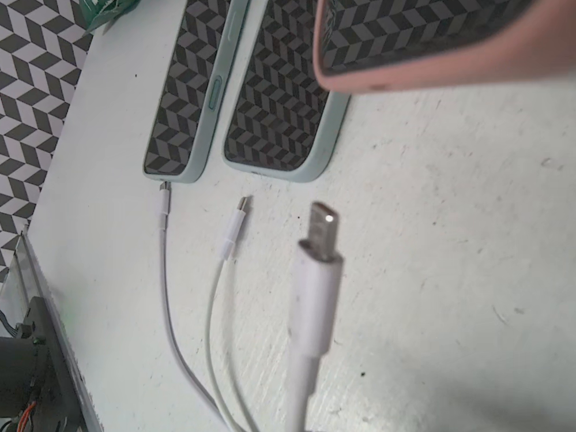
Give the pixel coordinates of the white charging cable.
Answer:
(312, 303)

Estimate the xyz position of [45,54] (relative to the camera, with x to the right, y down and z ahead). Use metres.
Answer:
(-0.326, -0.201, 0.492)

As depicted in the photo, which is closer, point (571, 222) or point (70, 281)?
point (571, 222)

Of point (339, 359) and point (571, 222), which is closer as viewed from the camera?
point (571, 222)

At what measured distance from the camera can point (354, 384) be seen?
134 millimetres

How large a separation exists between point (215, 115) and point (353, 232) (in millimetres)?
125

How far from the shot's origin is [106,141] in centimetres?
35.6

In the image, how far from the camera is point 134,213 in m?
0.279

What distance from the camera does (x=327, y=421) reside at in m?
0.136

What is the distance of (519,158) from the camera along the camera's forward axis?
0.118m

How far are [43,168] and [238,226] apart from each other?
0.471m

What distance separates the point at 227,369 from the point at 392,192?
0.339ft

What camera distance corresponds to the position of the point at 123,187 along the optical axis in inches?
11.99

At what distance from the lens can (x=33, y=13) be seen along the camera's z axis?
473 millimetres

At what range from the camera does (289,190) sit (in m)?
0.178

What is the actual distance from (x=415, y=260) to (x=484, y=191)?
2.8 centimetres

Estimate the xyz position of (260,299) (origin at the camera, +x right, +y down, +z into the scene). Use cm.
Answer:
(-1.3, 3.5, 17.2)

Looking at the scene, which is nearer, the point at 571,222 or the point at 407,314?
the point at 571,222
